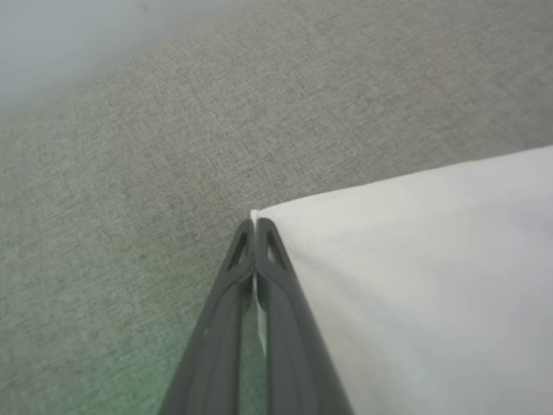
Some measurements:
[request] How far back from the lens is the spot at (x=148, y=227)?
A: 68 mm
B: 100 mm
[reply] B: 100 mm
[request] Note to self: check how much farther the spot at (x=458, y=38) is from the camera than the spot at (x=438, y=188).
A: 28 mm
B: 54 mm
C: 105 mm
D: 204 mm
[reply] A: 28 mm
[request] is the spot at (x=432, y=273) more distant from the lens than the spot at (x=308, y=113)
A: No
B: Yes
[reply] A: No
[request] Distance, the spot at (x=432, y=273) to the spot at (x=438, y=188)?
A: 33 mm
B: 70 mm
[reply] A: 33 mm
[request] What distance is the spot at (x=303, y=76) from the camera at?
A: 565 mm
B: 1187 mm
C: 128 mm
D: 269 mm
[reply] C: 128 mm
[request] i need the depth for the spot at (x=356, y=83)
A: 127 mm
B: 260 mm
[reply] A: 127 mm
[request] I'd like to know the distance between the spot at (x=458, y=38) and the spot at (x=303, y=76).
A: 43 mm
B: 141 mm
C: 78 mm
[reply] C: 78 mm
